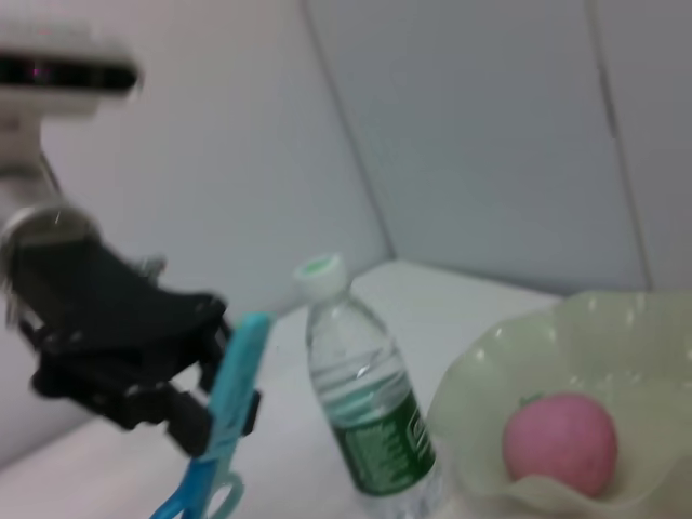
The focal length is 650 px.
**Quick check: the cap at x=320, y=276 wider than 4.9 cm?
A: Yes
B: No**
B

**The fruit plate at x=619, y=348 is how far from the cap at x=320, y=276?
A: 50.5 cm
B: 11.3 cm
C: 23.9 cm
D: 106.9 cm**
C

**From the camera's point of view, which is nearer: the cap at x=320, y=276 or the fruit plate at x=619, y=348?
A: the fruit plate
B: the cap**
B

